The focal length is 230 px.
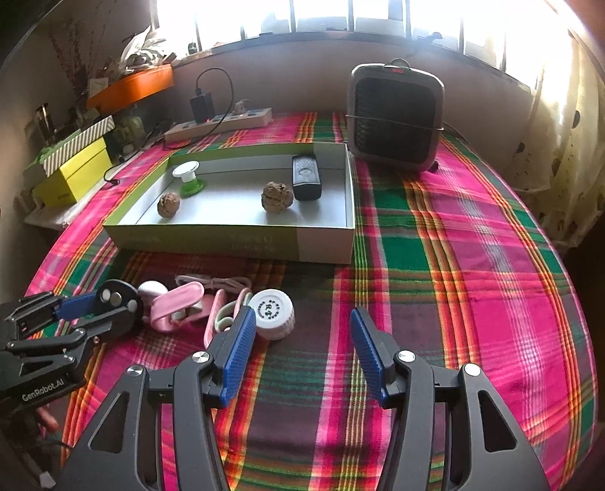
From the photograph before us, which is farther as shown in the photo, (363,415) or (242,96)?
(242,96)

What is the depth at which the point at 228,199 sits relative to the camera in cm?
23.6

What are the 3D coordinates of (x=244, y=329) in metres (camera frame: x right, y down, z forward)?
(-0.025, 0.034, 0.098)

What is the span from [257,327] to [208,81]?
666mm

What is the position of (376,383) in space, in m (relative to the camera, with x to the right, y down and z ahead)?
(0.027, 0.047, 0.071)

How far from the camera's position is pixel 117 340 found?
0.432 feet

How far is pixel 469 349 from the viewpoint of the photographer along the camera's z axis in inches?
4.52

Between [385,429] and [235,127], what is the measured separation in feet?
1.70

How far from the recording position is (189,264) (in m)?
0.18

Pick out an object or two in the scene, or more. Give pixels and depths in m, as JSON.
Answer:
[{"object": "round table", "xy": [472, 246], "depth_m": 0.174}, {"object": "white bottle cap", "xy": [272, 312], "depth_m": 0.128}, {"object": "black round disc", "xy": [119, 304], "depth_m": 0.132}, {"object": "green box lid", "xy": [235, 237], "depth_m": 0.161}, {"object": "grey heater", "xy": [395, 117], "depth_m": 0.214}]

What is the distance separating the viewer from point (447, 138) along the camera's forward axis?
384 millimetres

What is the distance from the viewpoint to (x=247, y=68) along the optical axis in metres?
0.45

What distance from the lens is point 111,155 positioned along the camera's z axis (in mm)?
453

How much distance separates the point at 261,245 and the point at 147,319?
102 mm

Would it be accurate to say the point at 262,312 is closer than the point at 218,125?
Yes

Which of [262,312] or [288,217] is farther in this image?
[288,217]

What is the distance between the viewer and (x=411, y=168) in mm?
250

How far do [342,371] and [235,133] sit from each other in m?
0.45
